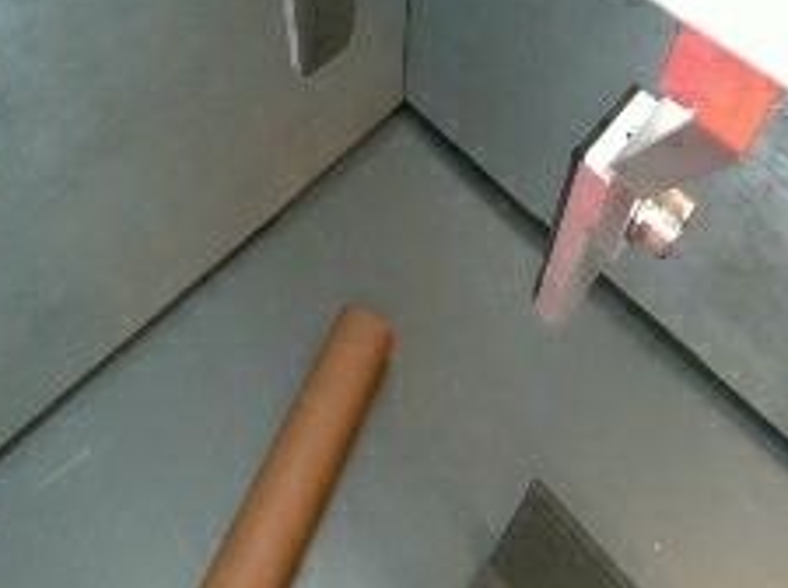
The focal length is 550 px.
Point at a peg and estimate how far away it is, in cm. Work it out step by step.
Position in the image: (288, 491)
Edges: (256, 480), (322, 513)
Size in pixels = √((322 − 256)² + (513 − 480)²) = 74 px
True size ≈ 3.4 cm
Depth = focal length × true size ÷ size in pixels = 550 × 3.4 ÷ 74 = 25.3 cm
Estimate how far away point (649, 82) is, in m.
0.327
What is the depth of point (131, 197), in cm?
31.7
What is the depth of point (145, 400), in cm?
30.8
